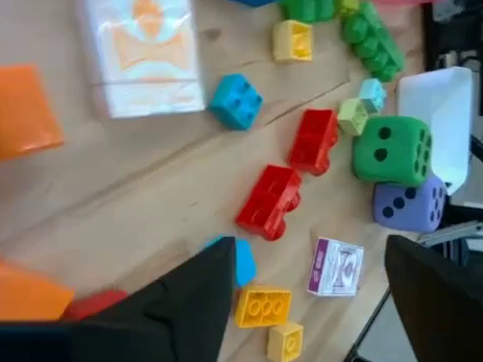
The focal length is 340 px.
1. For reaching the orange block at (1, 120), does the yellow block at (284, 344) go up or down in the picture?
Up
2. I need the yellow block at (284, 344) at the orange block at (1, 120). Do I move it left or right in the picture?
Left
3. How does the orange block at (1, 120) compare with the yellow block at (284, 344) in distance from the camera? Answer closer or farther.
Closer
